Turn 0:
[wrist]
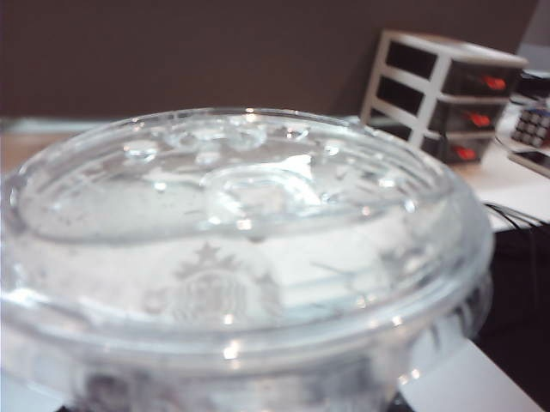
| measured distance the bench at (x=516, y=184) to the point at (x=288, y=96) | 0.35 meters |
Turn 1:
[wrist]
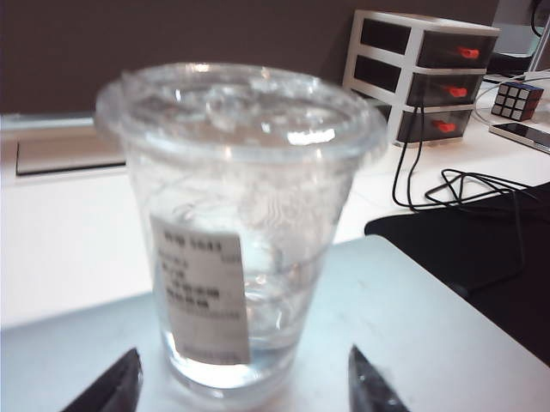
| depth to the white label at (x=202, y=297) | 0.14 meters |
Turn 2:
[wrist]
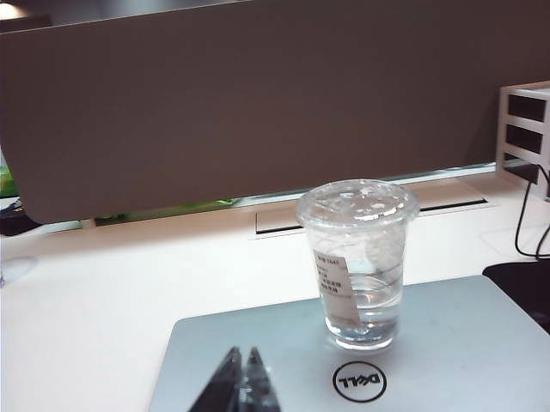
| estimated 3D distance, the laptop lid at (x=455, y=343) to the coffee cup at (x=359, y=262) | 0.11 meters |
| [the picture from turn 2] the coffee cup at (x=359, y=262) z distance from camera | 0.31 meters |
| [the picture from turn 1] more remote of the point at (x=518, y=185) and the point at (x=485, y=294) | The point at (x=518, y=185) |
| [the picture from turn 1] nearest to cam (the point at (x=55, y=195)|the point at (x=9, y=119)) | The point at (x=55, y=195) |
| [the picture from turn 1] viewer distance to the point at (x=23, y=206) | 0.32 meters |
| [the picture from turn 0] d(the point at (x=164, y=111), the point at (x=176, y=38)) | 0.09 meters |
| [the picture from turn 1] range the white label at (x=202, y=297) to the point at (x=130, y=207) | 0.23 meters |
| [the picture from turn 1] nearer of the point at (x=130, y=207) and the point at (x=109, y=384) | The point at (x=109, y=384) |
